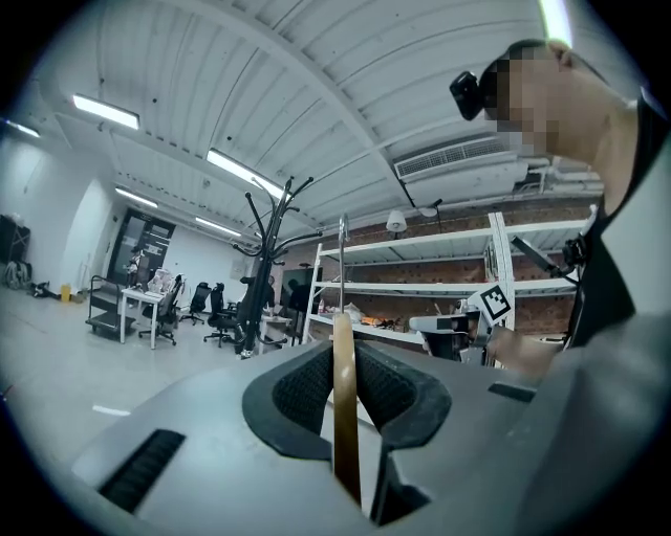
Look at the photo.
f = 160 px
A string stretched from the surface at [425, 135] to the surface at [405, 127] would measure twenty-three centimetres.
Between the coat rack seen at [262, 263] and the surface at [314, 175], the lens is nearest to the coat rack seen at [262, 263].
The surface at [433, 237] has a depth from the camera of one hundred twenty-nine centimetres.
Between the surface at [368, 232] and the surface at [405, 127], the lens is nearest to the surface at [405, 127].
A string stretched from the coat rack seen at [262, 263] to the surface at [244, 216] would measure three hundred seventy-seven centimetres.
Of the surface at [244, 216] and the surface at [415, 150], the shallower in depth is the surface at [415, 150].
